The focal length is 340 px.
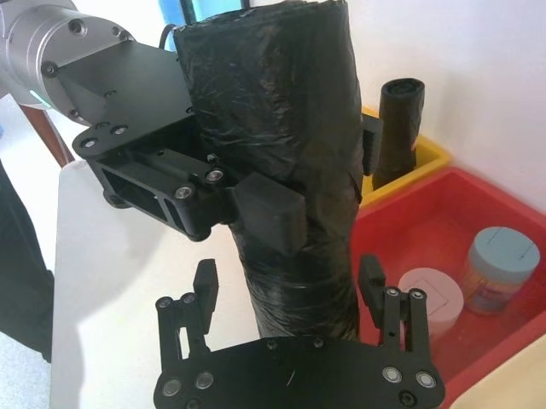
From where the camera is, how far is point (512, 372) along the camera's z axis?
281 millimetres

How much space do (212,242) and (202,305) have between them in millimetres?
320

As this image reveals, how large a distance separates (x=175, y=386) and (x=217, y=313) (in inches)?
11.77

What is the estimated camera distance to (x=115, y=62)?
0.547 ft

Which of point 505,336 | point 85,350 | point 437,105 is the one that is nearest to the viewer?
point 505,336

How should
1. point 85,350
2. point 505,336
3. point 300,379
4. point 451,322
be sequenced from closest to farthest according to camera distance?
point 300,379 → point 451,322 → point 505,336 → point 85,350

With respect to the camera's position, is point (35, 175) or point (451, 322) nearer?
point (451, 322)

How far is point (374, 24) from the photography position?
1.453 ft

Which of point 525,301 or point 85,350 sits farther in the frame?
point 85,350

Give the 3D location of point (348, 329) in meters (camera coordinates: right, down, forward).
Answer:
(0.031, 0.052, 0.140)

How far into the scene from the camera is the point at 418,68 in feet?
1.346

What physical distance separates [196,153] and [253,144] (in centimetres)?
5.5

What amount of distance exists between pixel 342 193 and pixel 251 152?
0.030 metres

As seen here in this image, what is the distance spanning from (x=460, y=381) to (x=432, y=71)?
1.083 feet

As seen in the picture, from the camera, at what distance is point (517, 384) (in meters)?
0.282

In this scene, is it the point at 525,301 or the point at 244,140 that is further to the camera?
the point at 525,301

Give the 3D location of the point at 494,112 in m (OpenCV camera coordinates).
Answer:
(0.228, -0.096, 0.345)

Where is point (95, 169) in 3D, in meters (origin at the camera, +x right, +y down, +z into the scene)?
(-0.069, -0.013, 0.128)

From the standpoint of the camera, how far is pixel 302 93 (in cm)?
8.0

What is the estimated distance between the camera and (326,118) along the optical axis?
85 millimetres

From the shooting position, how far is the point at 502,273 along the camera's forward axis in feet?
0.915

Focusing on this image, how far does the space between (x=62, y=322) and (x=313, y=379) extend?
412mm

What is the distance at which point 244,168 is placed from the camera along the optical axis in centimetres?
11.0
